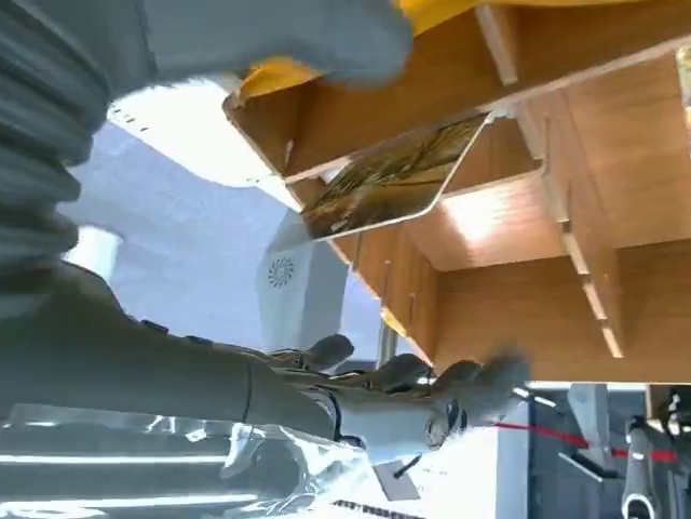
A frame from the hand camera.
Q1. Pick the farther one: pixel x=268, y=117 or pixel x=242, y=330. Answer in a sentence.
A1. In terms of distance to the camera, between pixel x=268, y=117 and pixel x=242, y=330 the larger belongs to pixel x=242, y=330.

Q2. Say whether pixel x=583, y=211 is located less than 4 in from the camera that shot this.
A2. no

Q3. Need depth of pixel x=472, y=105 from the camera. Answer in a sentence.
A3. The camera sees pixel x=472, y=105 at a depth of 5.2 in.

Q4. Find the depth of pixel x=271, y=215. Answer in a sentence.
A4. The range from the camera to pixel x=271, y=215 is 90.0 in.

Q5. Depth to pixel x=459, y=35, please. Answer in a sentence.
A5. Pixel x=459, y=35 is at a depth of 5.8 in.

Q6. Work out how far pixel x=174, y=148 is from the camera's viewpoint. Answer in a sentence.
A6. The camera sees pixel x=174, y=148 at a depth of 10.9 in.

